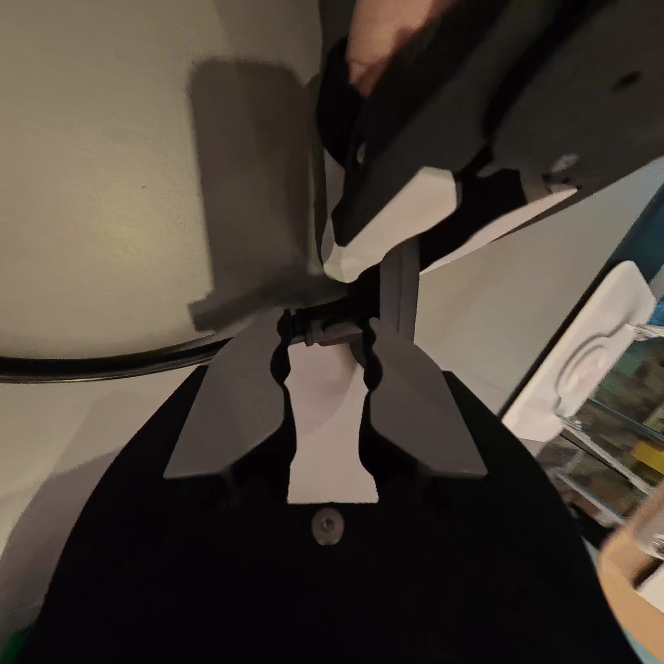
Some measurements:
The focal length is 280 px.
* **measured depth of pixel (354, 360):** 198 millimetres.
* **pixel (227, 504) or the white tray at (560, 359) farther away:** The white tray at (560, 359).
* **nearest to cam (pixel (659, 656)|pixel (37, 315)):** Pixel (37, 315).
